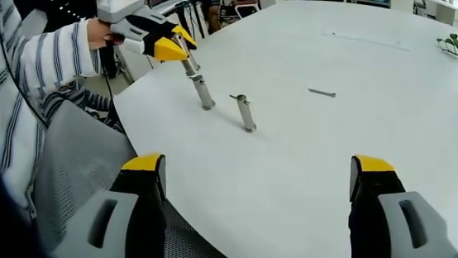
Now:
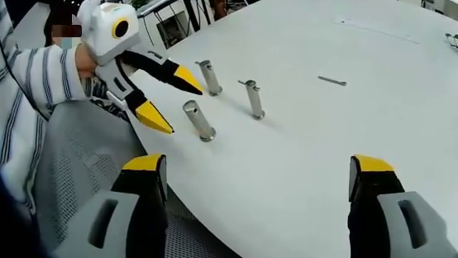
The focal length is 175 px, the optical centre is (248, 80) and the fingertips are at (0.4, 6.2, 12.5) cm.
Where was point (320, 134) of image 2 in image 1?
[310, 144]
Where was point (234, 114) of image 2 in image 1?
[226, 128]
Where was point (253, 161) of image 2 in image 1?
[245, 173]
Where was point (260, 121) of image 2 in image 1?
[251, 134]
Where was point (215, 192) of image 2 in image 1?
[210, 203]
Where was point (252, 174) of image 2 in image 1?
[245, 186]
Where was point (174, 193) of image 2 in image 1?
[171, 204]
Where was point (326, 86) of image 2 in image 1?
[317, 97]
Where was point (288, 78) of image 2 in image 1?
[279, 91]
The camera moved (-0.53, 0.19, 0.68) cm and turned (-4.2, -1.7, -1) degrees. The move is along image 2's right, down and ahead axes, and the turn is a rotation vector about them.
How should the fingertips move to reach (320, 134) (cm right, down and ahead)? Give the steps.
In image 1: (310, 144)
Lens distortion: small
With the camera's turn undone = (310, 144) rotated by (4.2, 1.7, 1) degrees = (313, 132)
Shift in x = 313 - 320 = -7 px, too small to triangulate
Depth by eye: about 20.7 cm
Right of the camera: about 9.3 cm
Down from the camera: about 7.0 cm
Offset = (right, down, depth) - fingertips = (9.3, 7.0, 20.7) - (0.4, 6.2, 12.5) = (8.9, 0.8, 8.2) cm
Between the fingers? no
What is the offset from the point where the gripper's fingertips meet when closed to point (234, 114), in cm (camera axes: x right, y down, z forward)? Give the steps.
In image 1: (226, 128)
Lens distortion: small
With the camera's turn undone = (226, 128) rotated by (4.2, 1.7, 1) degrees = (231, 114)
Shift in x = 231 - 234 = -3 px, too small to triangulate
Depth by eye: about 26.9 cm
Right of the camera = (x - centre x) * depth / focal length = (234 - 248) * 26.9 / 175 = -2.2 cm
Down from the camera = (y - centre y) * depth / focal length = (114 - 80) * 26.9 / 175 = 5.2 cm
Offset = (right, down, depth) - fingertips = (-2.2, 5.2, 26.9) - (0.4, 6.2, 12.5) = (-2.6, -1.0, 14.4) cm
Between the fingers? no
